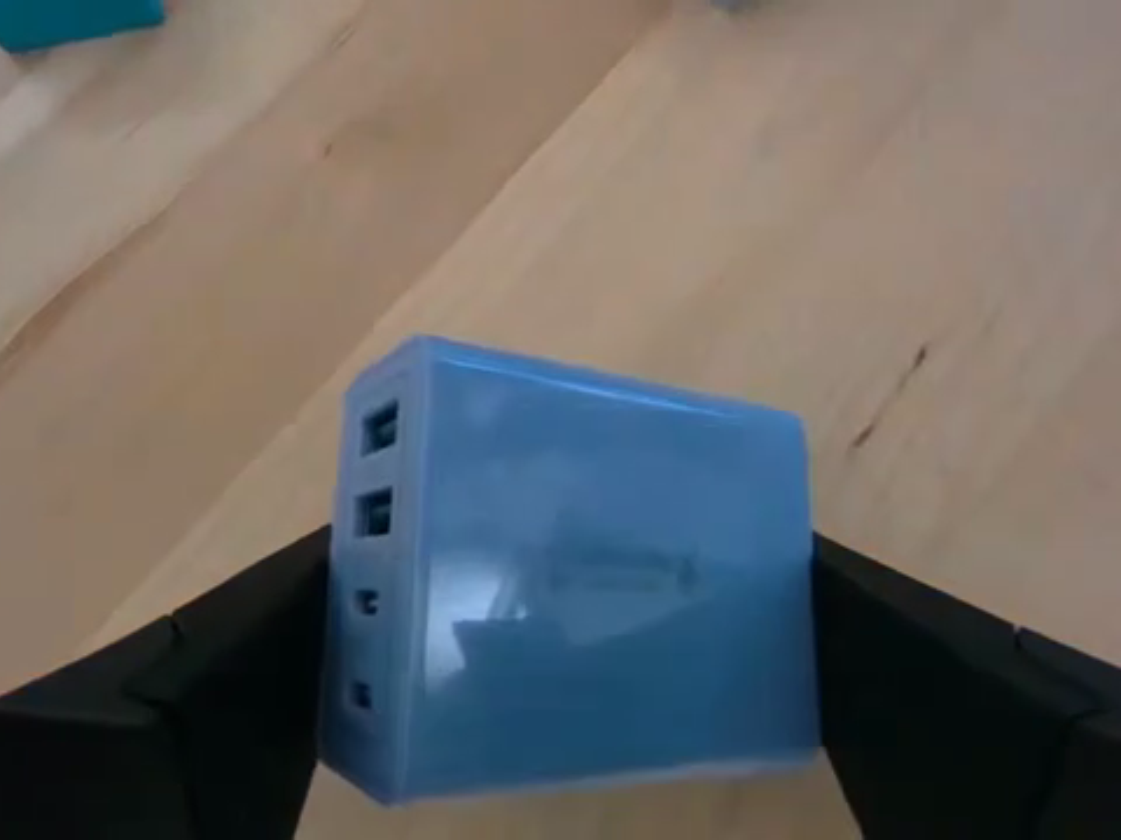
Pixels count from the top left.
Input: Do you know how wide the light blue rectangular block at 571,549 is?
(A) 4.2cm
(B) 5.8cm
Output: B
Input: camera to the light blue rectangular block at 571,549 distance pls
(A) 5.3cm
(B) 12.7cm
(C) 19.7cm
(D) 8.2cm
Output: D
